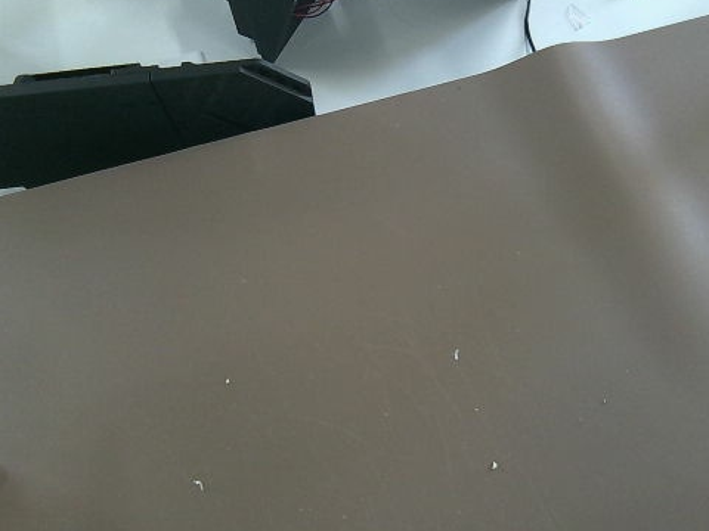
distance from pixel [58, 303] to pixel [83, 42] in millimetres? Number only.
326
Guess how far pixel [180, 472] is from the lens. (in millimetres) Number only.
424
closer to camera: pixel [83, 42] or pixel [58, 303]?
pixel [58, 303]
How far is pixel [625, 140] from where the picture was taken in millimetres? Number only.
493
